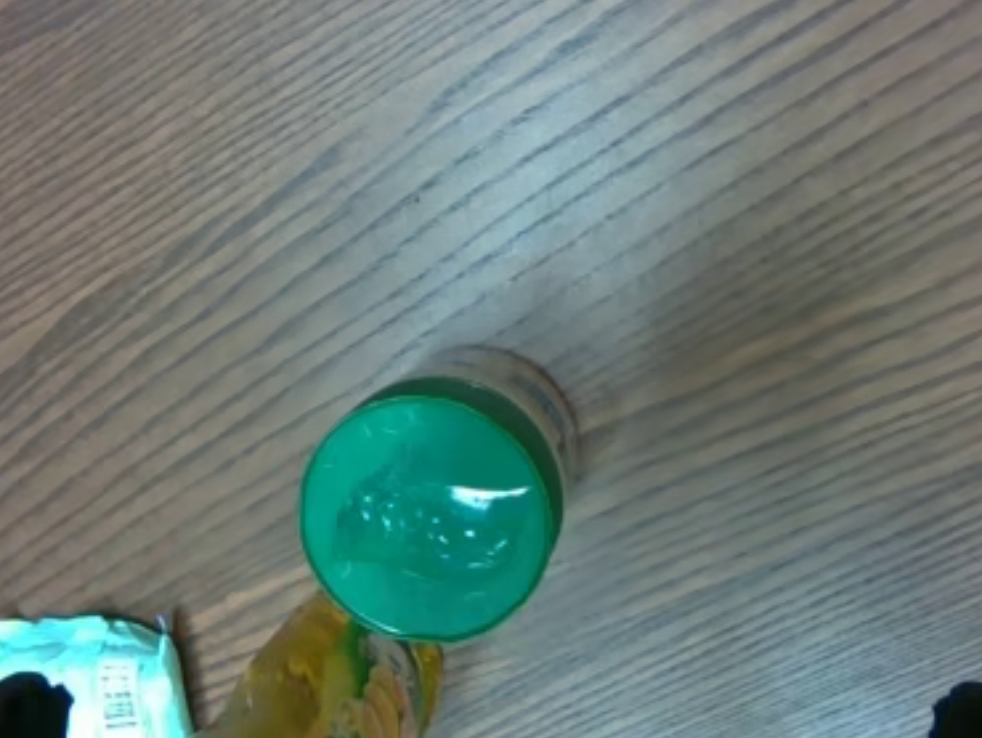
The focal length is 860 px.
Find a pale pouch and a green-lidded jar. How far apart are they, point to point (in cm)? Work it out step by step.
Pale pouch: at (99, 654), depth: about 31.1 cm
Green-lidded jar: at (441, 468), depth: about 20.9 cm
Gap in the image plane: about 15.4 cm
Depth gap = 31.1 - 20.9 = 10.2 cm
Straight-line distance = sqrt(gap in the image plane^2 + depth gap^2) = sqrt(15.4^2 + 10.2^2) = 18.5 cm
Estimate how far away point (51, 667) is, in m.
0.316
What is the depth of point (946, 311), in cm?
26.7
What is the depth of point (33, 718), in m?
0.088
